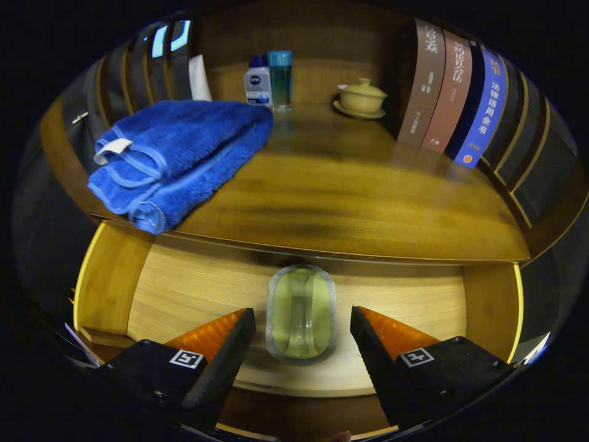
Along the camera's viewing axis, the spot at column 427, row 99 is 15.5 cm out.
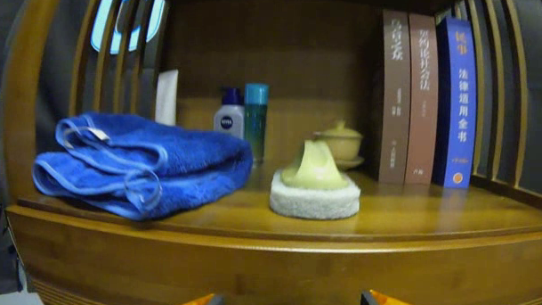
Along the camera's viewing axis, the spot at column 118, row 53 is 36.4 cm out.
